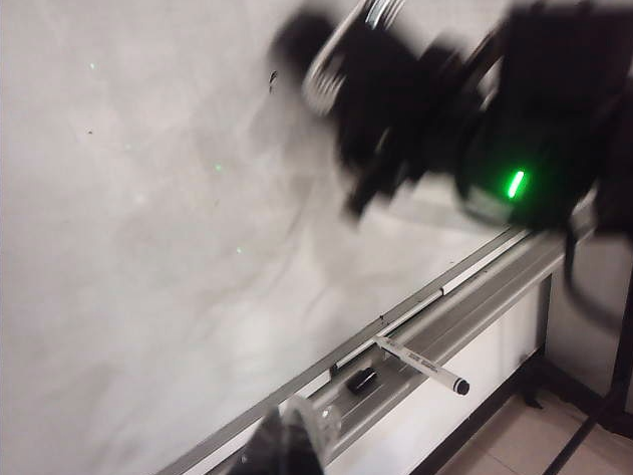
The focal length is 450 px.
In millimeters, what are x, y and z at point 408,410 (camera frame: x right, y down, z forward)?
(253, 473, 1243)

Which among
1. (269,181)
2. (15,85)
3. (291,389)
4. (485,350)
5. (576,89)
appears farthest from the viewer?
(485,350)

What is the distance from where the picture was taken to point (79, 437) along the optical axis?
340mm

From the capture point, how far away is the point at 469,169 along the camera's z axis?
0.897 feet

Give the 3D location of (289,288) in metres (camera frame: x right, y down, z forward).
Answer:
(-0.025, 0.048, 0.425)

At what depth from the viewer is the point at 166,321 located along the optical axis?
0.353 metres

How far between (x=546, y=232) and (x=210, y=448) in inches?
13.64

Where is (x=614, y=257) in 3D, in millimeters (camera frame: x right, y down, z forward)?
(836, 56, 1268)

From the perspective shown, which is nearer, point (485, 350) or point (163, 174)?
point (163, 174)

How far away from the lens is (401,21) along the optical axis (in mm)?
407

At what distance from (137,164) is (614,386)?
1.587 meters

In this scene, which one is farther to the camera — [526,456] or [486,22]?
[526,456]

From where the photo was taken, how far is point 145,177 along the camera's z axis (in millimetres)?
307

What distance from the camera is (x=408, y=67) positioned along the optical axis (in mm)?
295

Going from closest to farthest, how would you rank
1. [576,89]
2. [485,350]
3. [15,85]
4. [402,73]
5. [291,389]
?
[576,89] < [15,85] < [402,73] < [291,389] < [485,350]

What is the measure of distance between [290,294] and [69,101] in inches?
9.44

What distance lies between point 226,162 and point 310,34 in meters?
0.118

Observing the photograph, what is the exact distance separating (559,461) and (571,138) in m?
1.263

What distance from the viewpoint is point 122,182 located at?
0.978 ft

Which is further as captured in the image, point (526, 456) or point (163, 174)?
point (526, 456)

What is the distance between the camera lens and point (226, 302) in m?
0.384

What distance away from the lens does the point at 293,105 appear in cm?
36.1

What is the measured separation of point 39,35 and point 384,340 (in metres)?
0.428
